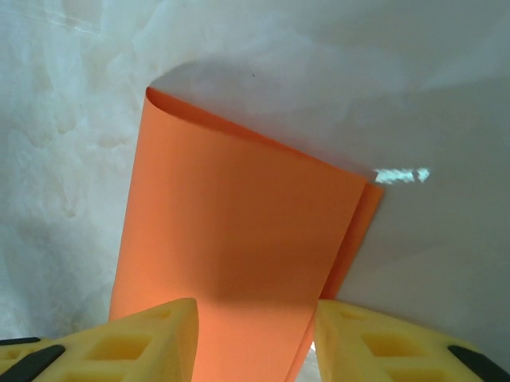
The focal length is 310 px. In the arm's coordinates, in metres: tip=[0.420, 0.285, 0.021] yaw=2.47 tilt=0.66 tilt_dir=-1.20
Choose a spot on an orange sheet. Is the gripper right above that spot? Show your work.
Orange sheet: at (237, 223)
Spot straight below the gripper: (270, 302)
Error right in the picture ≈ -0.011 m
Error up in the picture ≈ 0.026 m
Picture right, in the arm's axes = (cos(yaw), sin(yaw)) = (cos(2.47), sin(2.47)) = (-0.783, 0.622)
Picture up, in the arm's axes = (-sin(yaw), cos(yaw)) = (-0.622, -0.783)
Move = error right × picture right + error up × picture up = -0.011 × (-0.783, 0.622) + 0.026 × (-0.622, -0.783) = (-0.008, -0.027) m
New position = tip + move = (0.420, 0.285) + (-0.008, -0.027) = (0.412, 0.258) m
Distance to move = √((-0.008)² + (-0.027)²) = 0.028 m
Lined up (within 0.02 m)? 0.028 ≥ 0.02, so no
